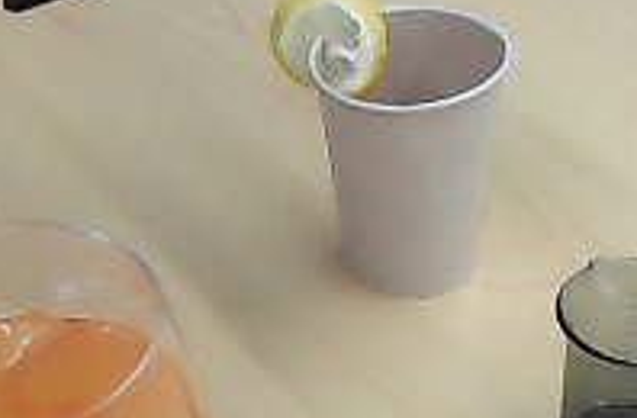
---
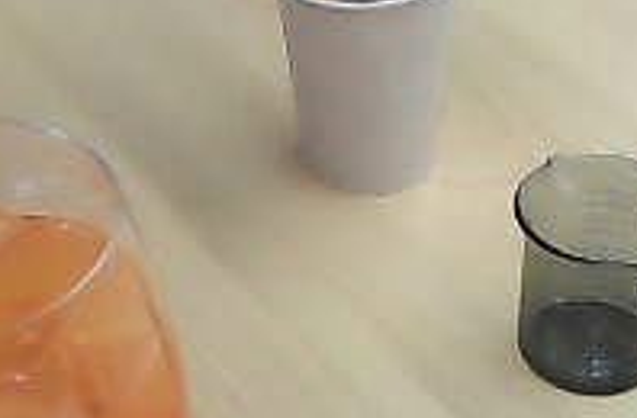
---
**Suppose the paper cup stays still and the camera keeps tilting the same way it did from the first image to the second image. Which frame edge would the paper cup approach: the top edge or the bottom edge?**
the top edge

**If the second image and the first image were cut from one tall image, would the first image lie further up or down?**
up

